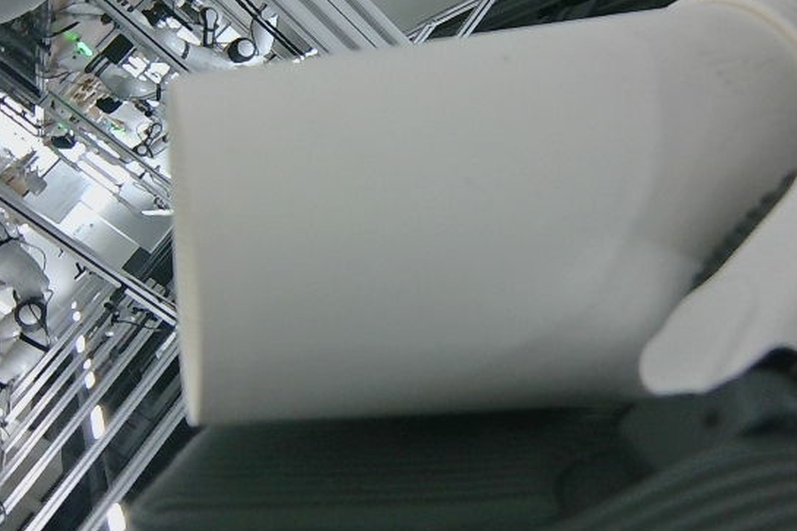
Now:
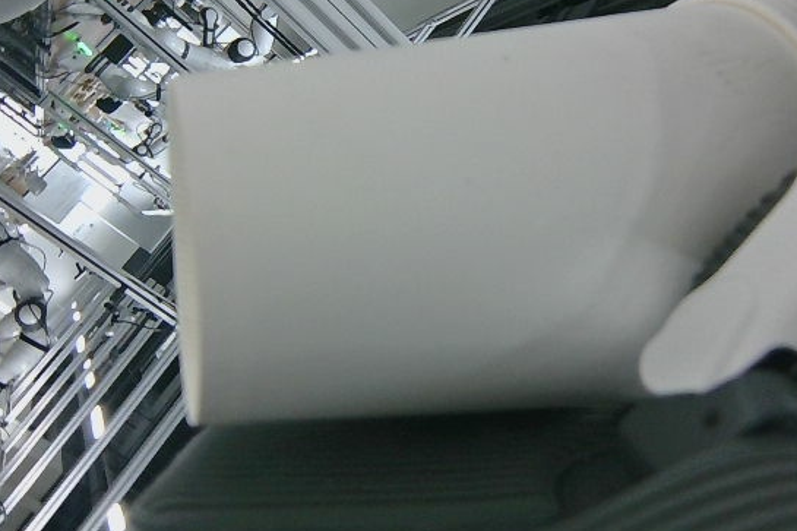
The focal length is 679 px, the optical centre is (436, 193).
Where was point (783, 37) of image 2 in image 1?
moved
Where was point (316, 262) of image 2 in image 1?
moved
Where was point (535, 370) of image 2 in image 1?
moved
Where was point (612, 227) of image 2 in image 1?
moved
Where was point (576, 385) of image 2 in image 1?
moved
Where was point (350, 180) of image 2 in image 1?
moved
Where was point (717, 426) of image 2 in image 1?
on the gripper
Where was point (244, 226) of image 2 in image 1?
moved
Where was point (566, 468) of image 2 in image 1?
on the gripper
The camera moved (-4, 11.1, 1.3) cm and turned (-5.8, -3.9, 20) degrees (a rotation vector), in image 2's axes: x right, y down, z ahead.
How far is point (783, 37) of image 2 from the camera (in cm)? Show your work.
In image 1: it moved, so can't triangulate
Estimated depth ~ 10.3 cm
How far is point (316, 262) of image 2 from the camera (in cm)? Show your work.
In image 1: it moved, so can't triangulate
Estimated depth ~ 9.0 cm
